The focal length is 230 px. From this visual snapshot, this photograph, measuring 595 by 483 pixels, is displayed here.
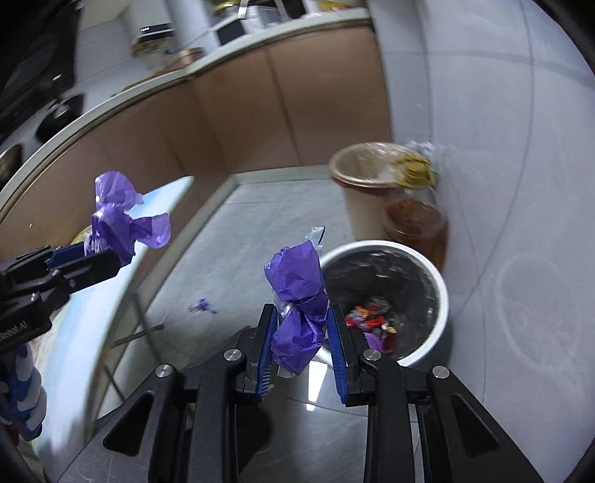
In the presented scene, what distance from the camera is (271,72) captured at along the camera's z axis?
2.490ft

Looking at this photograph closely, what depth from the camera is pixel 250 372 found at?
0.073 meters

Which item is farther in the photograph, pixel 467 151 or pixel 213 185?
pixel 213 185

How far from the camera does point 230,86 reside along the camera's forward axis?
2.777 ft

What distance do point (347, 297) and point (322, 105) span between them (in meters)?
0.805

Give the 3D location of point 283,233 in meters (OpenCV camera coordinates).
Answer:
(-0.074, -0.079, 0.927)

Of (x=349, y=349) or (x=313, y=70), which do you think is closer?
(x=349, y=349)

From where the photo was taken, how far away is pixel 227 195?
1.274 meters

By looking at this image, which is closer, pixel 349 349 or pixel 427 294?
pixel 349 349

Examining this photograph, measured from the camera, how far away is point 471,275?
0.308m

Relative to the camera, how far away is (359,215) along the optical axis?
673 millimetres

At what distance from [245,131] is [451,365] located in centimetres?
123.7

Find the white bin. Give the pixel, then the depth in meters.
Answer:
[439, 297], 0.314 meters

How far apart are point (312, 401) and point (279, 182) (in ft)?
3.558

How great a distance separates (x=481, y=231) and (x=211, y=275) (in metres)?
0.876

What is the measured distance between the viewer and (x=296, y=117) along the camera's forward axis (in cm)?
91.3

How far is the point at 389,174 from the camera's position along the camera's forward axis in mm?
620

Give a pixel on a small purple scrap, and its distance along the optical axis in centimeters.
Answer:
(203, 307), 76.5 centimeters

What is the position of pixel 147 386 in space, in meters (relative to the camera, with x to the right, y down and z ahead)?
(-0.052, 0.044, 0.054)
